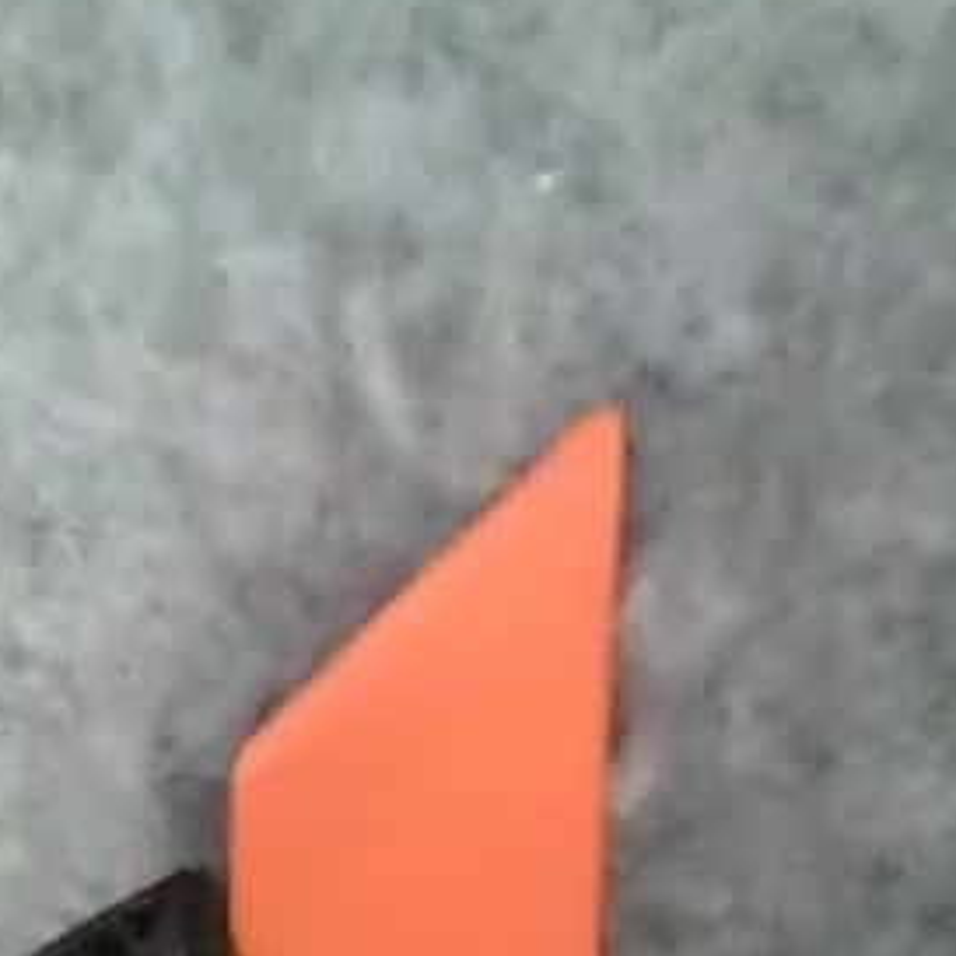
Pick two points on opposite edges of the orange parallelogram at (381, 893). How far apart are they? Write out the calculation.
True span: about 2.7 cm
Edge pixels: (228, 887), (603, 904)
Span in the image = sqrt((603 - 228)^2 + (904 - 887)^2) = 375 px
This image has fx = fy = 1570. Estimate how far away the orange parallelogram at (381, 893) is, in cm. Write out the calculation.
Depth = focal length * true span / span in the image = 1570 * 2.7 / 375 = 11.3 cm
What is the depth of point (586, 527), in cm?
10.6
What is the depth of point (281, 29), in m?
0.102
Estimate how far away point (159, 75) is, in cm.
10.3
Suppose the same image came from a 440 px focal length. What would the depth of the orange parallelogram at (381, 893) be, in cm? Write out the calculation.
Depth = focal length * true span / span in the image = 440 * 2.7 / 375 = 3.2 cm
